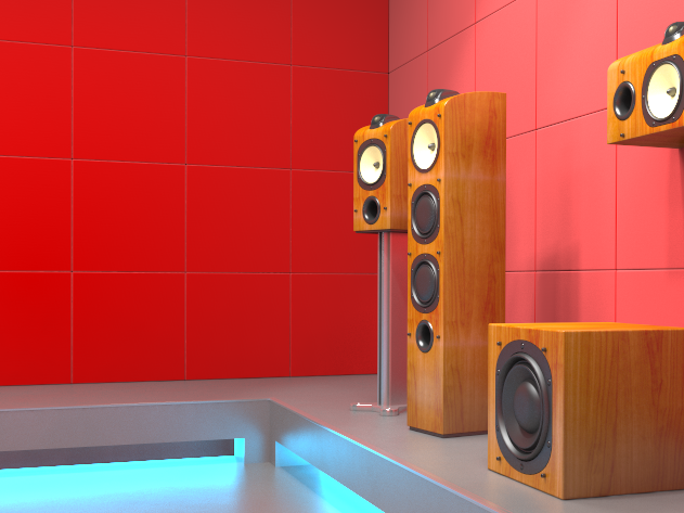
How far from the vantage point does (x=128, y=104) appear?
4.44 meters

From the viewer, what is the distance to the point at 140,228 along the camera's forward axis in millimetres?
4440

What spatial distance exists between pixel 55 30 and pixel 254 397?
188 centimetres

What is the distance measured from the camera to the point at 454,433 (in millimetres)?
2827

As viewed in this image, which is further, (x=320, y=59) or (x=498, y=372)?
(x=320, y=59)

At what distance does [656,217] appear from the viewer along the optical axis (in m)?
2.70

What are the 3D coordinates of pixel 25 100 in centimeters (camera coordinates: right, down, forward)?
(-138, -68, 430)

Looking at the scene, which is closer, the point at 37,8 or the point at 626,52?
the point at 626,52

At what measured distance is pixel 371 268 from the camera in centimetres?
477

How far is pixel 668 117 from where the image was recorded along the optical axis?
229 cm

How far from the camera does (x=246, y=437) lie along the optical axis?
375 cm

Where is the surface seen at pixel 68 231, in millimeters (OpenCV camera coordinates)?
(-1210, -109, 4345)

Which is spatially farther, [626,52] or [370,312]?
[370,312]

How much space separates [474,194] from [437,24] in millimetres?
1600

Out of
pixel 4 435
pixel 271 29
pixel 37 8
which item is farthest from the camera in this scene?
pixel 271 29

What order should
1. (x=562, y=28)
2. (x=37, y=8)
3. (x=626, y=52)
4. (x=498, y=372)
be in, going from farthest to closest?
(x=37, y=8) → (x=562, y=28) → (x=626, y=52) → (x=498, y=372)

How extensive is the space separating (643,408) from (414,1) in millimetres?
2887

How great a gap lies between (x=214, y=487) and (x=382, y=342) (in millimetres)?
767

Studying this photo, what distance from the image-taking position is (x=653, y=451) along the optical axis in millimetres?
2073

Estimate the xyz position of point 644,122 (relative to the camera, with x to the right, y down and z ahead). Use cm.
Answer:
(76, -34, 238)

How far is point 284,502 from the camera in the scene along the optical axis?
3.08 meters

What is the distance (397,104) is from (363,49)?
34 centimetres

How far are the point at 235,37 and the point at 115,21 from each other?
0.55m
